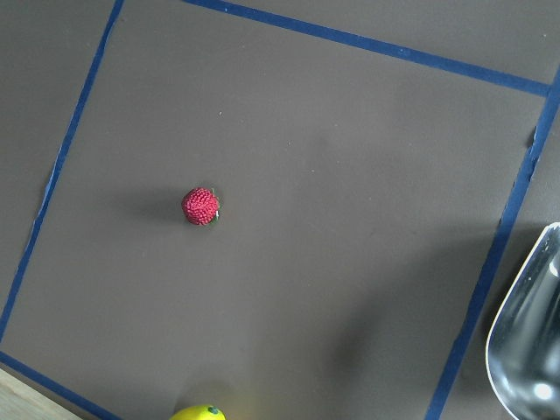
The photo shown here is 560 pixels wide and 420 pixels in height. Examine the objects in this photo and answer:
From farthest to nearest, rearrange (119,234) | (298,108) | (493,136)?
(119,234), (298,108), (493,136)

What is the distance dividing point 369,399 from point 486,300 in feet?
0.40

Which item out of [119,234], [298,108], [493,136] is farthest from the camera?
[119,234]

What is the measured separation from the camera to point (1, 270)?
412mm

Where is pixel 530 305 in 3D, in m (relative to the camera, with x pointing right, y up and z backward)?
(0.179, -0.070, -0.289)

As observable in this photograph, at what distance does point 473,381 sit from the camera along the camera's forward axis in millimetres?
310

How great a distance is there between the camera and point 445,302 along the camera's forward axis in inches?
12.52

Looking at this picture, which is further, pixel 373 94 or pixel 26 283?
pixel 26 283

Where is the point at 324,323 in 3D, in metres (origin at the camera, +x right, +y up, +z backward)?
(0.036, -0.096, -0.338)

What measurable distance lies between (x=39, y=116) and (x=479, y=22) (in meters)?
0.42

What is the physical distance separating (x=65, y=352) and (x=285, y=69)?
0.34 meters

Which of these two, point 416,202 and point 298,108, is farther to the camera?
point 298,108

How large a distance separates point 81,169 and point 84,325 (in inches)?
5.95

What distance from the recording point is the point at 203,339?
0.36 metres

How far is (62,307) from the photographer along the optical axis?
394 mm

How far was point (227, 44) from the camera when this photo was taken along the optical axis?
0.37 m

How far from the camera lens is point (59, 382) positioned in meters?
0.39

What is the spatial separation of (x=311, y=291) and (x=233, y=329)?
78mm

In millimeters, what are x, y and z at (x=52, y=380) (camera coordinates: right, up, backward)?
(-223, -167, -392)

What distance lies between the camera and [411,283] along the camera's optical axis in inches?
12.77

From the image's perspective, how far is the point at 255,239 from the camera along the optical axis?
355 mm

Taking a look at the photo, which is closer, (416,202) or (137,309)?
(416,202)

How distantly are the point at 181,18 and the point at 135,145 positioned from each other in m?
0.13
